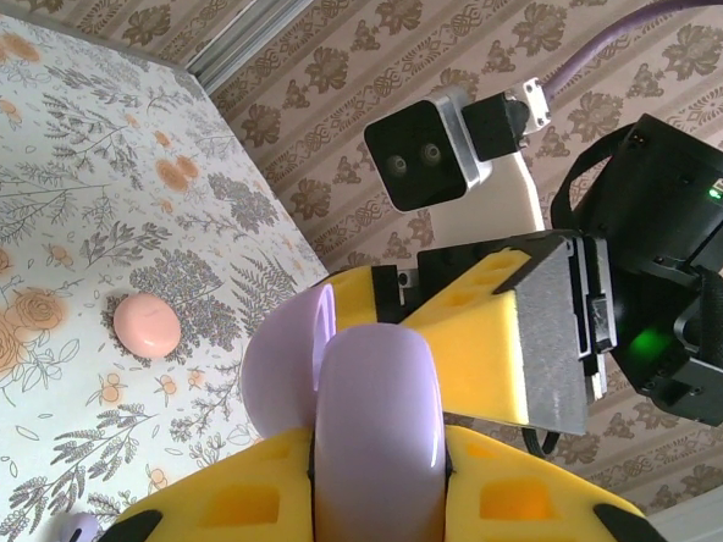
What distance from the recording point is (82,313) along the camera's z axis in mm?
319

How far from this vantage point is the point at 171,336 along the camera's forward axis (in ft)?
1.146

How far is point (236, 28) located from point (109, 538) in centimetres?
77.9

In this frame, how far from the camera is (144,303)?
343mm

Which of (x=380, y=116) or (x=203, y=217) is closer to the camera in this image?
(x=203, y=217)

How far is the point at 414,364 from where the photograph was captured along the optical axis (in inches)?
2.88

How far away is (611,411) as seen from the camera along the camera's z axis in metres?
0.690

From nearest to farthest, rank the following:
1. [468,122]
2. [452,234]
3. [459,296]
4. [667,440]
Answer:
1. [459,296]
2. [468,122]
3. [452,234]
4. [667,440]

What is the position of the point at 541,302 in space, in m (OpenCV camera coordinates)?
(0.050, 0.009, 0.132)

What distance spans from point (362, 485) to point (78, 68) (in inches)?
21.34

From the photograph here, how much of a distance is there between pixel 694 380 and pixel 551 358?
0.503ft

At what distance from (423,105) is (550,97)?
68 millimetres

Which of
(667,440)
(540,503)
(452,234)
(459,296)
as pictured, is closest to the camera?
(540,503)

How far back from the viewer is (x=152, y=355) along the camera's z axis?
337 mm

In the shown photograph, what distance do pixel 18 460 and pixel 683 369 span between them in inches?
13.23

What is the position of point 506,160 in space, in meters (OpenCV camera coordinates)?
(0.058, -0.044, 0.190)

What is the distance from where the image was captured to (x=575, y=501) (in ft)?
0.218

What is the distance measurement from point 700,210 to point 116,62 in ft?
1.888

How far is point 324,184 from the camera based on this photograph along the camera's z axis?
0.760m

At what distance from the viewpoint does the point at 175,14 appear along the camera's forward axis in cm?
62.0

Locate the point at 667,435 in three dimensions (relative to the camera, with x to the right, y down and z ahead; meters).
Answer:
(0.445, 0.239, 0.676)

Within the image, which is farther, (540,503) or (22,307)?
(22,307)

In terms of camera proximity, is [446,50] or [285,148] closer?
[446,50]
